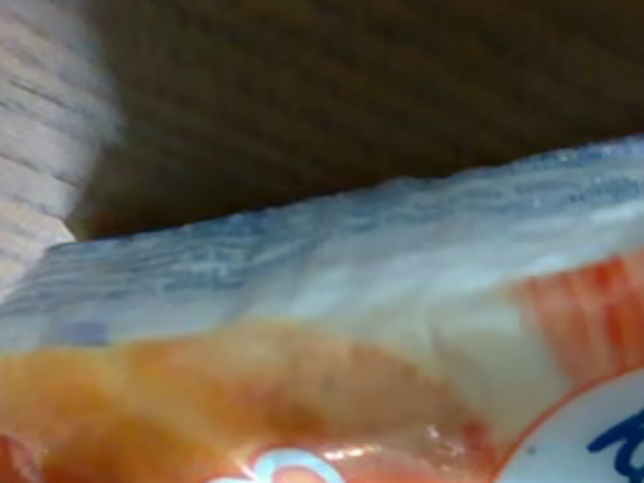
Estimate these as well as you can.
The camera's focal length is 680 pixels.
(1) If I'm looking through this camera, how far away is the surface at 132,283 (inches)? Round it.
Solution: 3 in.
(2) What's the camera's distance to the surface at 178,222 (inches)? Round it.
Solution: 3 in.
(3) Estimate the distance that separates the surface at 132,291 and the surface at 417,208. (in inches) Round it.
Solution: 1 in.
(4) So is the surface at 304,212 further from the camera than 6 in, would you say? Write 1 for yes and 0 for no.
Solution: 0
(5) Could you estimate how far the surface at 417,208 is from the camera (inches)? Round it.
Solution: 3 in.
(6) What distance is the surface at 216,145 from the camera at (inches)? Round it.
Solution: 3 in.
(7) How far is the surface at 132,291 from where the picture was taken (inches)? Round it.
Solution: 3 in.
